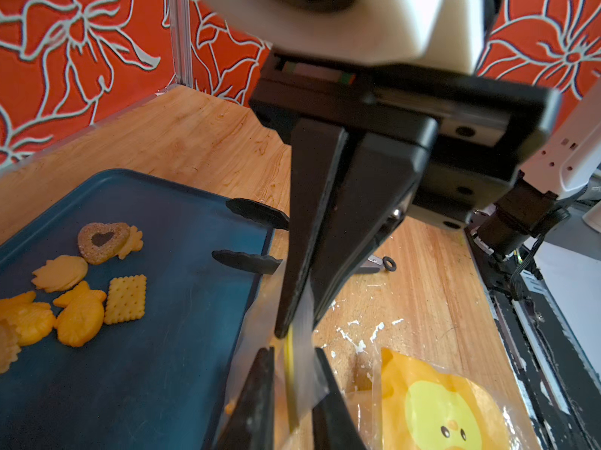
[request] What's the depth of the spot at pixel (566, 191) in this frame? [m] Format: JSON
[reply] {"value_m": 0.364}
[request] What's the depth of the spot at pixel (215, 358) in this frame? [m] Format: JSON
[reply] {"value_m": 0.246}
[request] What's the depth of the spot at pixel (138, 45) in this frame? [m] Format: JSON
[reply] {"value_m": 0.535}
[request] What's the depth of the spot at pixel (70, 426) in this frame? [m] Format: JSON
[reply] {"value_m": 0.191}
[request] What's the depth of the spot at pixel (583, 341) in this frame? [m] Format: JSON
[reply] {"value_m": 0.386}
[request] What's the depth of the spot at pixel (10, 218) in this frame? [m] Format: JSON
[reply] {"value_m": 0.294}
